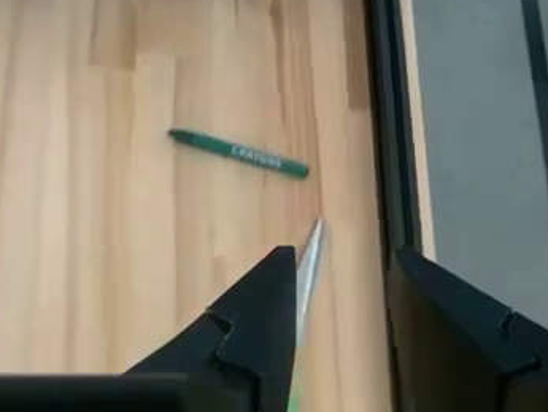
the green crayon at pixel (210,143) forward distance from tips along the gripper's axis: 20.0 centimeters
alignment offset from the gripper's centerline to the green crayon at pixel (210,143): 6.3 centimeters to the left / 3.4 centimeters down
